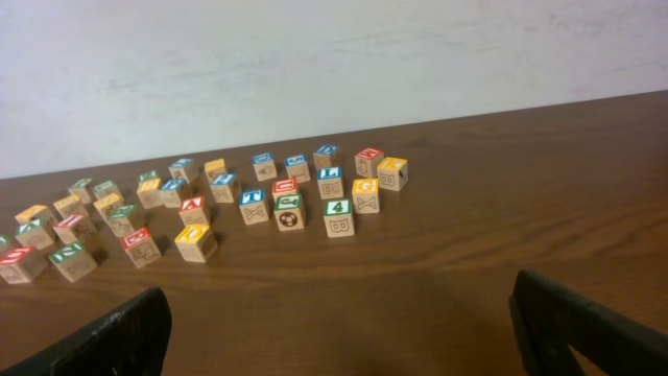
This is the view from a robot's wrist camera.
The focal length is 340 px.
<question>I'm curious how wide the block near (339, 222) is. Report lengths in centimetres. Number only.</question>
<answer>2.9</answer>
<question>Tell which is farther away: the cube near (392, 167) or the block near (339, 222).</question>
<answer>cube</answer>
<question>Please work out how wide the cube near (392, 167) is. Report lengths in centimetres. Number only.</question>
<answer>3.7</answer>
<question>Between the cube near (392, 167) and the block near (339, 222), how far is it? Report lengths in centimetres. Number only.</question>
<answer>10.8</answer>
